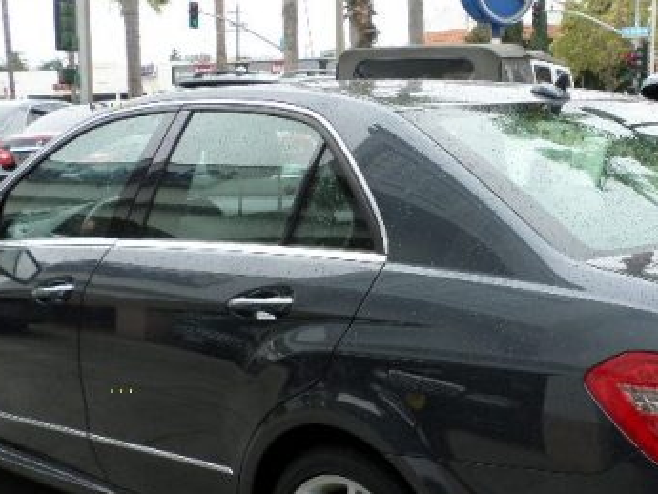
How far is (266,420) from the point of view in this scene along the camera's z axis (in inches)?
127

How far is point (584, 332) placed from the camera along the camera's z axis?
101 inches

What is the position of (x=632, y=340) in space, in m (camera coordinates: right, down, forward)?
(0.61, 0.19, 2.50)

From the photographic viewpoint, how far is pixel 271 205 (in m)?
3.51

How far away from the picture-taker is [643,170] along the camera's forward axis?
339 centimetres

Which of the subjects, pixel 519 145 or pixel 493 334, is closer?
pixel 493 334

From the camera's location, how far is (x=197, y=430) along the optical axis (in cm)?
352

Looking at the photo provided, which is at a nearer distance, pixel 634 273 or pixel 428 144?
pixel 634 273

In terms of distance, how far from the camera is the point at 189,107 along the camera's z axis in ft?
12.9

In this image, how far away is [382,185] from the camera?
10.5ft

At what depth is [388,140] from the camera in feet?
10.7

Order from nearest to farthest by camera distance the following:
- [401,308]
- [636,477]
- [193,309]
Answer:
[636,477] < [401,308] < [193,309]

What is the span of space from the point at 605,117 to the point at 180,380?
4.86ft

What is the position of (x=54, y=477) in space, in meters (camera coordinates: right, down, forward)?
(-0.89, 0.75, 4.25)

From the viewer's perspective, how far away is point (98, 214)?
4137mm

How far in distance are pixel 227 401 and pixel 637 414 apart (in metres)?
1.27

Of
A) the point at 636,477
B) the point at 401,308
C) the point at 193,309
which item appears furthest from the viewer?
the point at 193,309

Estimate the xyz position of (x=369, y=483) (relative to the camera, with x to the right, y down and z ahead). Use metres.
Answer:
(0.09, 0.55, 2.95)

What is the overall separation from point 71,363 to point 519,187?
1.67m

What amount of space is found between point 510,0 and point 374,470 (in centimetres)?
603

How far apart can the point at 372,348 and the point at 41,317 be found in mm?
1575

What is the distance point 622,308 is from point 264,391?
1.05 metres

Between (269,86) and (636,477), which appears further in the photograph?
(269,86)
